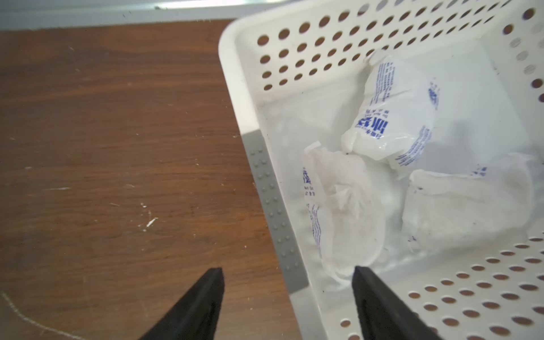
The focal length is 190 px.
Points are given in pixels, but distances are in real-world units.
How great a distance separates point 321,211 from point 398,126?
0.320 feet

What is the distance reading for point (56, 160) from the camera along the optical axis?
182 millimetres

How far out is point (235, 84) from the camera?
11.6 cm

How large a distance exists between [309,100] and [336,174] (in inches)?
3.88

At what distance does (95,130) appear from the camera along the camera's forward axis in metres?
0.189

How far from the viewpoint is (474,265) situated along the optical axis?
0.159 metres

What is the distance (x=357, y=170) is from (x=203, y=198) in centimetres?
13.8

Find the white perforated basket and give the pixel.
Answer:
(250, 97)

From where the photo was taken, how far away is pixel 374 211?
0.138 m

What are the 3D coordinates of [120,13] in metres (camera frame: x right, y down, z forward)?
(-0.167, -0.156, 0.201)

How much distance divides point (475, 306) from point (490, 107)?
206 mm

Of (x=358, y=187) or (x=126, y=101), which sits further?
(x=126, y=101)

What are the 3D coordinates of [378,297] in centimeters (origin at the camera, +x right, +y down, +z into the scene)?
(3.8, 4.5, 7.2)

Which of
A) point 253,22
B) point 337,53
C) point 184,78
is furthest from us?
point 184,78

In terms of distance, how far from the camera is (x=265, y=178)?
102 mm

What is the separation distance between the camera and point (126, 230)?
6.78 inches

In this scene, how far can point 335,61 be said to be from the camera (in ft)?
0.614

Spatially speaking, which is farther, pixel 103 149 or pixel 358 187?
pixel 103 149
